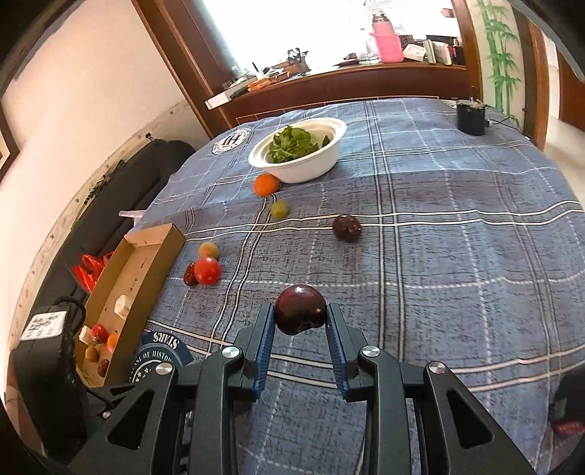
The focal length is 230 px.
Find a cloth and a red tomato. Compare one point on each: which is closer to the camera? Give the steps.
Cloth: pixel (464, 269), depth ≈ 15.4 cm
Red tomato: pixel (208, 269), depth ≈ 23.5 cm
Depths: 15.4 < 23.5
Closer to the camera: cloth
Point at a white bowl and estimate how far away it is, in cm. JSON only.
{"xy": [309, 167], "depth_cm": 27.8}
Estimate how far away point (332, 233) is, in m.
0.235
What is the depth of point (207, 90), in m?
0.956
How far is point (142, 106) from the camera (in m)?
1.022
